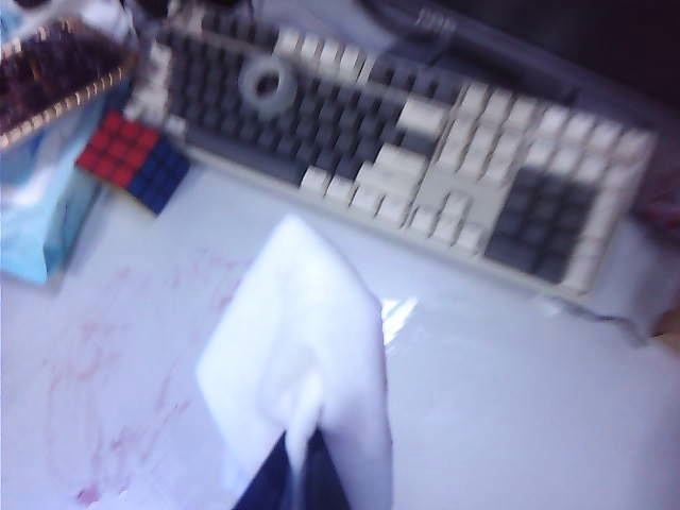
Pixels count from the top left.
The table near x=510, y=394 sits 38.4 centimetres from the camera.
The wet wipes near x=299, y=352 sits 10.3 centimetres from the camera.
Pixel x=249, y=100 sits 43.0 centimetres from the camera.
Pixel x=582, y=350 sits 38.6 centimetres from the camera.
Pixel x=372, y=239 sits 43.3 centimetres from the camera.
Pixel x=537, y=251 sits 37.0 centimetres from the camera.
